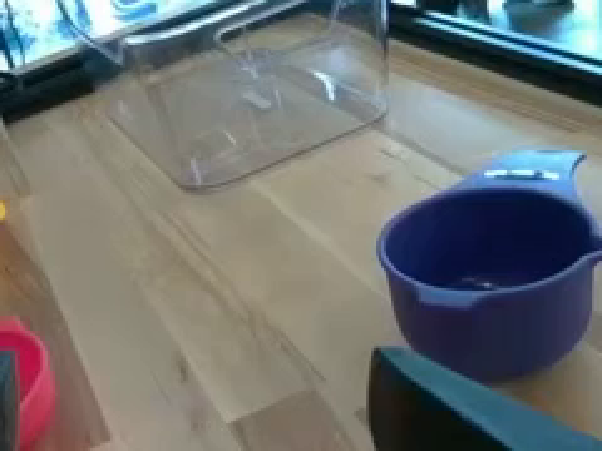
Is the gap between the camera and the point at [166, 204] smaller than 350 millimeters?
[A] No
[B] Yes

A

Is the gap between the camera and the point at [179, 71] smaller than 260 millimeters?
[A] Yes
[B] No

B

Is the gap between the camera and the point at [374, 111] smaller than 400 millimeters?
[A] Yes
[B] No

B

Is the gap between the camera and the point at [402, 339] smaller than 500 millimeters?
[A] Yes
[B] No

A

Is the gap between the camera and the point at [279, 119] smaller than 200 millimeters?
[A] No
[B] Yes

A

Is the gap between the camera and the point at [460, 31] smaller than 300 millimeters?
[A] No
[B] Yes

A

